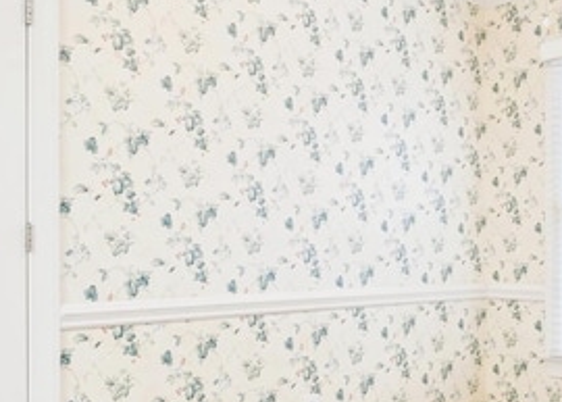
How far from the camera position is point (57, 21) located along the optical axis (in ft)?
9.78

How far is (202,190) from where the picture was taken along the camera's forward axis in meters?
3.31

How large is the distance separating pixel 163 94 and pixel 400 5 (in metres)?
1.54

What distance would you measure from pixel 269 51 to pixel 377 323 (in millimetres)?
1449

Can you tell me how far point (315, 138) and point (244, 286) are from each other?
80 centimetres

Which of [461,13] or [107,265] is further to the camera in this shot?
[461,13]

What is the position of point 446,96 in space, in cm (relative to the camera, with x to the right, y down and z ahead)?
(94, -59, 432)

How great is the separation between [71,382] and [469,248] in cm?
240

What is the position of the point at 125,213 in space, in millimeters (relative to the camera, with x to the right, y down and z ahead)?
(-586, 57, 3101)

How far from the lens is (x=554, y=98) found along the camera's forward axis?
13.4 feet

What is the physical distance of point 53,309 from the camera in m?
2.88

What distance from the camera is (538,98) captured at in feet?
13.7

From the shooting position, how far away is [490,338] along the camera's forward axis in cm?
438

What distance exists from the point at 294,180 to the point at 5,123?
4.17 ft

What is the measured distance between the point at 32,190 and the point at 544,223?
2.62 m

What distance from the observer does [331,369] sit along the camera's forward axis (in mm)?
3689

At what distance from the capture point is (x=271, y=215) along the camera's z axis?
3.52 meters

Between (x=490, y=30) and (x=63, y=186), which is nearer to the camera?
(x=63, y=186)

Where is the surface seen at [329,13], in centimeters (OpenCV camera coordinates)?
(25, -90, 380)

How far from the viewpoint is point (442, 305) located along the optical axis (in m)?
4.20

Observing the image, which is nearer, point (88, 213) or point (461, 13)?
point (88, 213)
